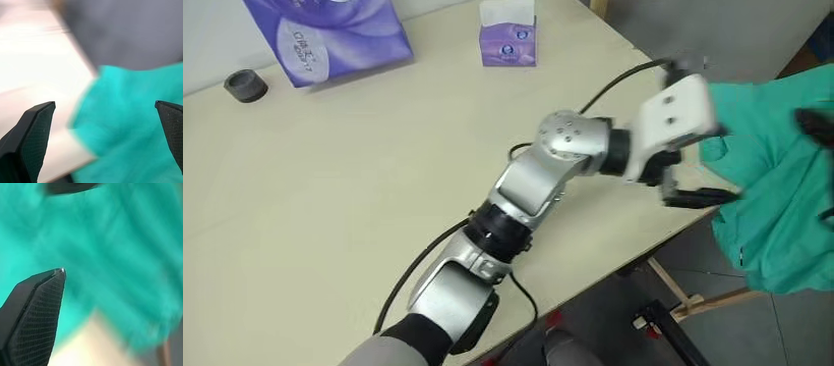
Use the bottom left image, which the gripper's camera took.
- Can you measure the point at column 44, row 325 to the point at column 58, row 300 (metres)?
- My estimate is 0.020 m.
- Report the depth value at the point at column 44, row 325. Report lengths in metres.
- About 0.084 m from the camera.
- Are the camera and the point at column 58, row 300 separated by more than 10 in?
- No
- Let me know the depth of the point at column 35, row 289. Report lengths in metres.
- Looks like 0.080 m.
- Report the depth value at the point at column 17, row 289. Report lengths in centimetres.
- Somewhere near 8.2 cm.
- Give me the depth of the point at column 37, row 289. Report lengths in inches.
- 3.2 in.
